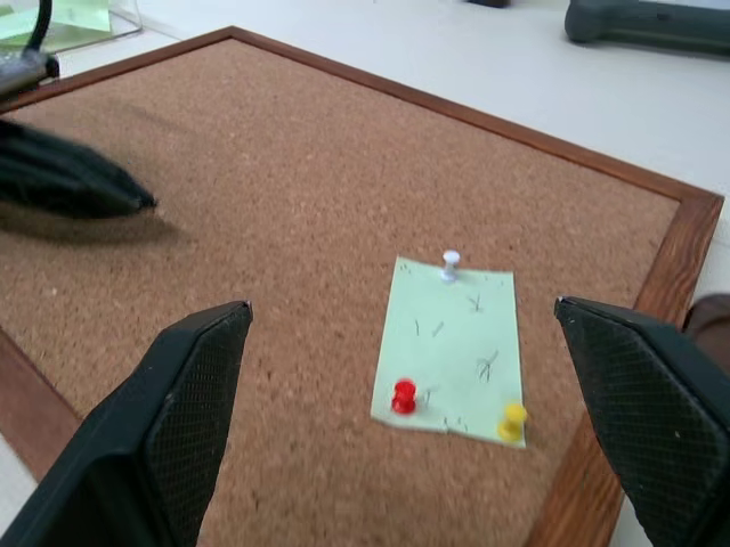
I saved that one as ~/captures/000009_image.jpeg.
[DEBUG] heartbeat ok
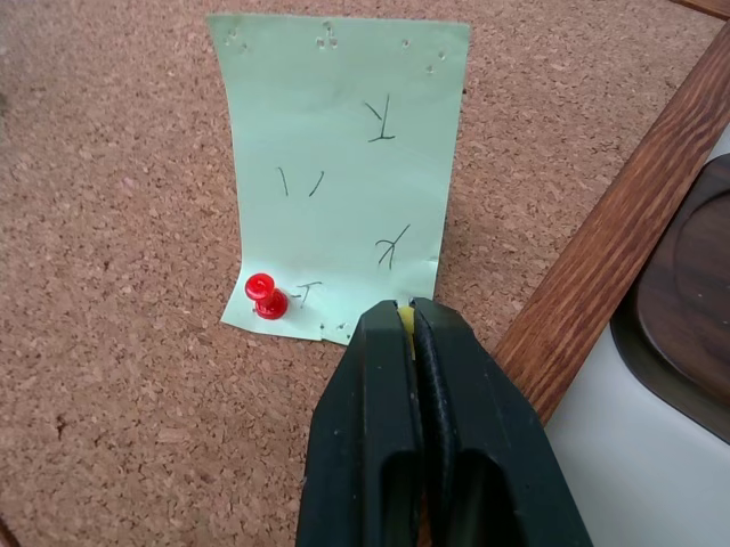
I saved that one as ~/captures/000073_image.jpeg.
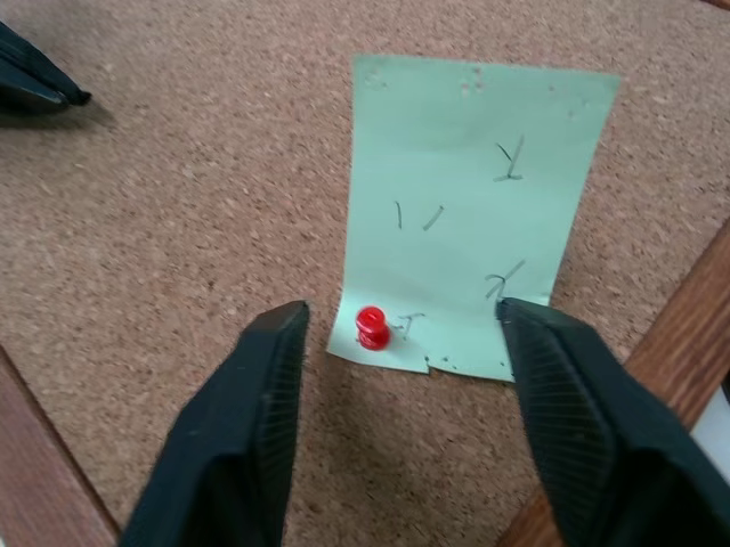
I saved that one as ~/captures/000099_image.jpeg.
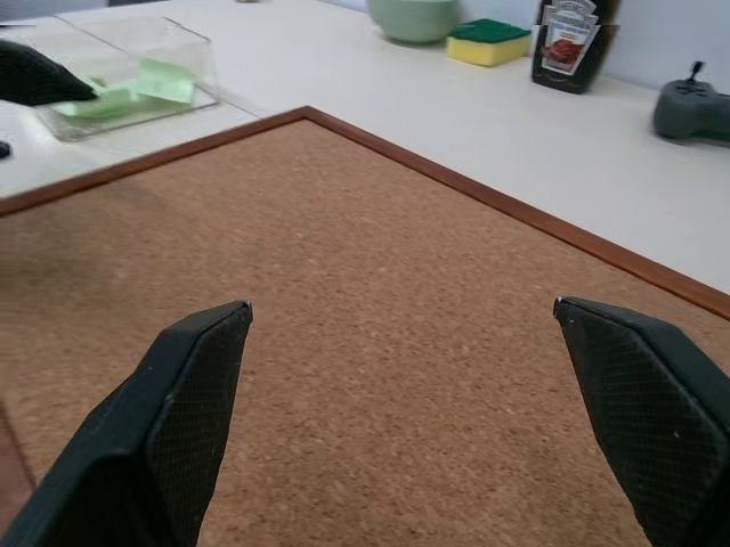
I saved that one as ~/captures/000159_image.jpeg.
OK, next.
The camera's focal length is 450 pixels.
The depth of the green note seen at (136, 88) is 16 in.
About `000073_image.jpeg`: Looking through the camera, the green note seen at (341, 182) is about 4 in away.
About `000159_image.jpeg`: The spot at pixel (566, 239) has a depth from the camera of 10 in.
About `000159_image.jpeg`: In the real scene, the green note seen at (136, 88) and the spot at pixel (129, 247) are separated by 10 in, point to point.
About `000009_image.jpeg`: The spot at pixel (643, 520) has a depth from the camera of 3 in.
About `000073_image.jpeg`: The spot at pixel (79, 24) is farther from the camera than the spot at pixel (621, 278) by 2 in.
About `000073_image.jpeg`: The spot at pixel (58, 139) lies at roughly 6 in from the camera.
